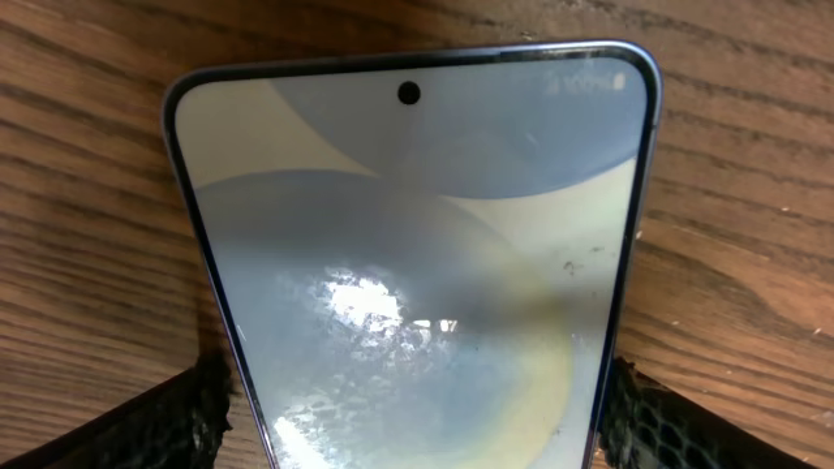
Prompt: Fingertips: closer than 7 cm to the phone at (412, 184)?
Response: Yes

